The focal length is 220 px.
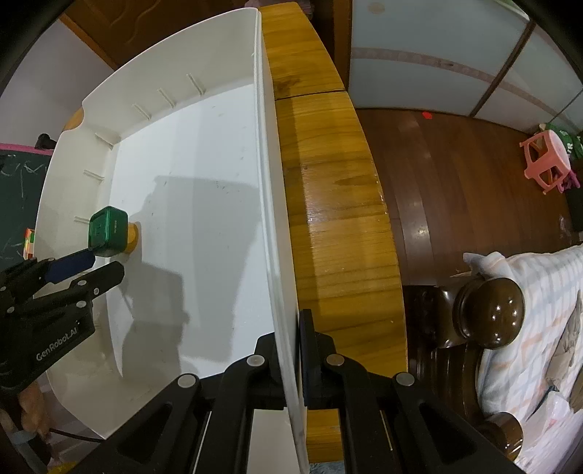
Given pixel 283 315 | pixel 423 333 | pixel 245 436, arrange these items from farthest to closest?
pixel 423 333 > pixel 283 315 > pixel 245 436

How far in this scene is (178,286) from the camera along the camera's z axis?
158mm

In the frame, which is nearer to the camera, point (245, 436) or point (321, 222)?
point (245, 436)

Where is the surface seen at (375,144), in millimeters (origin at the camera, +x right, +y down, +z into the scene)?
(339, -473, 814)

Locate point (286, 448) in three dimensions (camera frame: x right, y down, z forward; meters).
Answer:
(-0.007, 0.152, 0.131)

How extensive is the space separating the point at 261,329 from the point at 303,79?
0.222 meters

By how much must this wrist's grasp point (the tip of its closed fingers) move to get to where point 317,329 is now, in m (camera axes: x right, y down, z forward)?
(0.014, 0.011, 0.014)

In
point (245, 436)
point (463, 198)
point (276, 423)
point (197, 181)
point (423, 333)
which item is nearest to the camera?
point (245, 436)

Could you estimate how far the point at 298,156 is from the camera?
15.8 cm

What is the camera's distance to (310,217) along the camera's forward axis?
5.98 inches

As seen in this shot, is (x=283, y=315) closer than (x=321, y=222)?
Yes

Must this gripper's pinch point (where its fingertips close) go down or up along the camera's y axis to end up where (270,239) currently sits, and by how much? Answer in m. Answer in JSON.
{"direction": "up", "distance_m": 0.043}

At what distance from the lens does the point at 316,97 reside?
0.162m

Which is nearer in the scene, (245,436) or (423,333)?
(245,436)

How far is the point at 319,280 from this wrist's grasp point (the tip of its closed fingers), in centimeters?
3.1

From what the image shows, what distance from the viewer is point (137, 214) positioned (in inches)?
6.78

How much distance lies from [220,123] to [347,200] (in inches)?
5.20

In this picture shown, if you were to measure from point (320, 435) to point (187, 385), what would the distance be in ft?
0.431

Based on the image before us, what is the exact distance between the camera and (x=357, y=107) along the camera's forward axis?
2.723ft

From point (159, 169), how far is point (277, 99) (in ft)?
0.419

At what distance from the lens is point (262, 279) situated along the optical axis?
14.8cm

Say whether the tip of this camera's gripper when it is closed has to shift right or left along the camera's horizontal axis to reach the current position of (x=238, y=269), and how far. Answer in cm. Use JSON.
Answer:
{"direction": "left", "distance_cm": 4.0}

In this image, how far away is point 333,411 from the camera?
13.6 cm

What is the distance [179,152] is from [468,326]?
17.40 inches

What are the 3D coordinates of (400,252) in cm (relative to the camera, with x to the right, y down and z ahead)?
(38.6, -1.6, 75.7)

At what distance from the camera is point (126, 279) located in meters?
0.167

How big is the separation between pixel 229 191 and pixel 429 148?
3.264 feet
